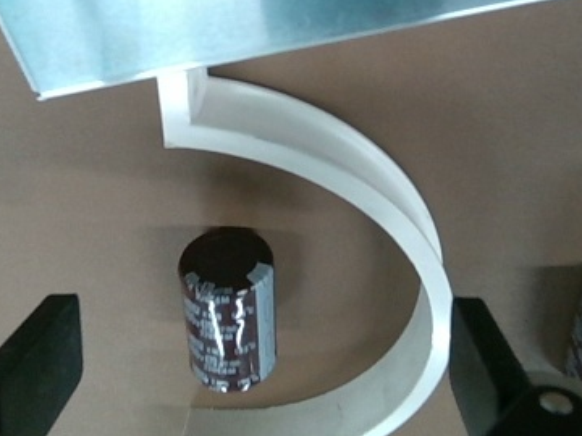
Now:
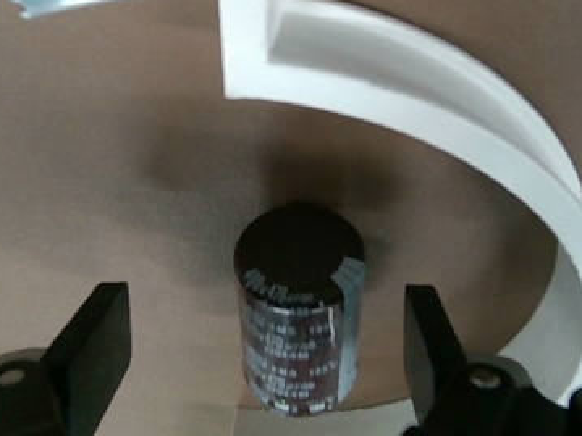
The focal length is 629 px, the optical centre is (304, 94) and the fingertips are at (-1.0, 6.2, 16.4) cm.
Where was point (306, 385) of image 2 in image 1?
[233, 362]
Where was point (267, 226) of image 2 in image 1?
[203, 243]
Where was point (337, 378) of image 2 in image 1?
[257, 358]
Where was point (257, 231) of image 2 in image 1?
[196, 247]
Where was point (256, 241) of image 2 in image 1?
[194, 253]
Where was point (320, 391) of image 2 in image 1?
[245, 368]
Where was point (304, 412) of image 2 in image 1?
[234, 387]
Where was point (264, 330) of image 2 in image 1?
[199, 318]
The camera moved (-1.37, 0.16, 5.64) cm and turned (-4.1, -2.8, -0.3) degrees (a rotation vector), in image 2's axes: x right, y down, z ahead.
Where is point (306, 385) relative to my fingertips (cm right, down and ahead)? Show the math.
Same point in image 1: (233, 362)
Lens distortion: small
With the camera's turn undone = (233, 362) rotated by (4.1, 2.8, 0.3) degrees = (264, 309)
Disparity in y = 309 - 385 = -76 px
Pixels from centre = 309 - 94 = 215 px
Depth = (focal length * move down - pixels from centre * move ahead) / disparity = (629 * 0.16 - 215 * 5.64) / (-76) = (100.64 - 1212.6) / (-76) = -1111.96 / (-76) = 14.6 cm
Right of the camera = (x - centre x) * depth / focal length = (306 - 304) * 14.6 / 629 = 0.0 cm
Down from the camera = (y - centre y) * depth / focal length = (385 - 94) * 14.6 / 629 = 6.8 cm
From the fingertips = (right, down, depth) - fingertips = (0.0, 6.8, 14.6) - (-1.0, 6.2, 16.4) = (1.0, 0.6, -1.8) cm
Is that point where the fingertips would close? yes
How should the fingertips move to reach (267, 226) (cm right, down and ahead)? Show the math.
Same point in image 1: (203, 243)
Lens distortion: small
With the camera's turn undone = (203, 243) rotated by (4.1, 2.8, 0.3) degrees = (235, 195)
Disparity in x = 235 - 267 = -32 px
Pixels from centre = 235 - 304 = -69 px
Depth = (focal length * move right - pixels from centre * move ahead) / disparity = (629 * (-1.37) - (-69) * 5.64) / (-32) = (-861.73 - (-389.16)) / (-32) = -472.57 / (-32) = 14.8 cm
Right of the camera = (x - centre x) * depth / focal length = (267 - 304) * 14.8 / 629 = -0.9 cm
Down from the camera = (y - centre y) * depth / focal length = (226 - 94) * 14.8 / 629 = 3.1 cm
From the fingertips = (right, down, depth) - fingertips = (-0.9, 3.1, 14.8) - (-1.0, 6.2, 16.4) = (0.1, -3.1, -1.6) cm
Is that point where the fingertips would close? no
